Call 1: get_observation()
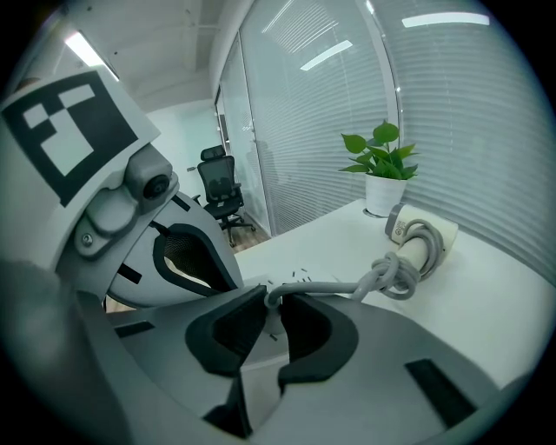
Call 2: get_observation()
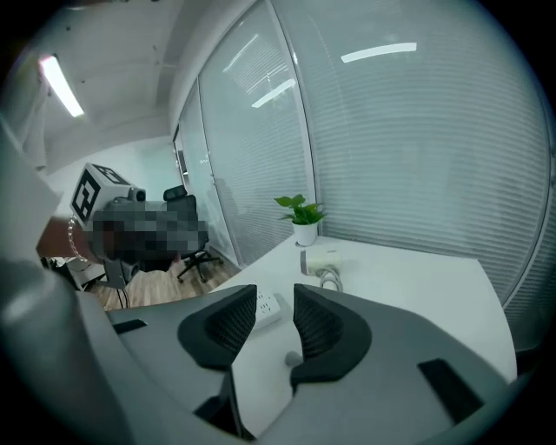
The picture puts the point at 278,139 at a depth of 0.62 m.
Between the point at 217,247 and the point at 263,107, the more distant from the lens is the point at 217,247.
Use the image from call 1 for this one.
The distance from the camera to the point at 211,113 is 2.19 m.
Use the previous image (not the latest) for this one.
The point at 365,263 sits 0.18 m from the camera.
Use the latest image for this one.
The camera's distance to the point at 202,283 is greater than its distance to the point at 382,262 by 1.17 m.
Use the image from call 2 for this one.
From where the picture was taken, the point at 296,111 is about 0.49 m away.
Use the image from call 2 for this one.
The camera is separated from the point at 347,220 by 0.54 m.
